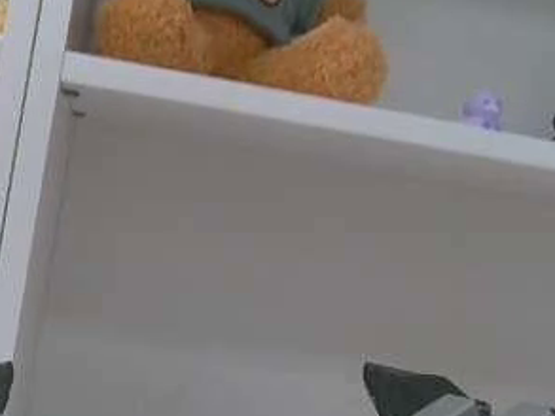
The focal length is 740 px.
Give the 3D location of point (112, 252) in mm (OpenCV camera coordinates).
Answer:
(-153, 42, 678)

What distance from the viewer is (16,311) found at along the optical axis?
0.43m

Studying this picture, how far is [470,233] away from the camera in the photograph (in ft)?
2.48

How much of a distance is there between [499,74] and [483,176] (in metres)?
0.18

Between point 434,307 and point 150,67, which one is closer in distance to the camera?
point 150,67

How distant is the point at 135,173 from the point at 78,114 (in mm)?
87

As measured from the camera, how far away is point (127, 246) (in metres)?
0.68

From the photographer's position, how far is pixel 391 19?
74.2 centimetres

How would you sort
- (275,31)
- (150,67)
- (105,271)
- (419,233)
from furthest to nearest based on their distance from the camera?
(419,233) → (105,271) → (275,31) → (150,67)

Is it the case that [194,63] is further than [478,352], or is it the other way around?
[478,352]

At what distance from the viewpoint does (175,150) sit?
0.69m

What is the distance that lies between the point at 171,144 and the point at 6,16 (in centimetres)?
25.3

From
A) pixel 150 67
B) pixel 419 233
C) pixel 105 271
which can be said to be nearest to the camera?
pixel 150 67

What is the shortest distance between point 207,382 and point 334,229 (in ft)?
0.62

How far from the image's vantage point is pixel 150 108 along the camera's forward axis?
1.654 ft

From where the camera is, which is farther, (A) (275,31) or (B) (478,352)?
(B) (478,352)

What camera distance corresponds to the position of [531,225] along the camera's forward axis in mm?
770

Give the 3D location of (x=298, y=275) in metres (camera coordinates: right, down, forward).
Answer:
(0.018, 0.064, 0.720)

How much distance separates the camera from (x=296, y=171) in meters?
0.72

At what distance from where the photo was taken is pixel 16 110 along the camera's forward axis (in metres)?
0.43

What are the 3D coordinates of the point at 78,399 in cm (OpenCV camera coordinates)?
(-18.6, 18.1, 67.8)

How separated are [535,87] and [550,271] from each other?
18.1 centimetres

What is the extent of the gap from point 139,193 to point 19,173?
0.832ft
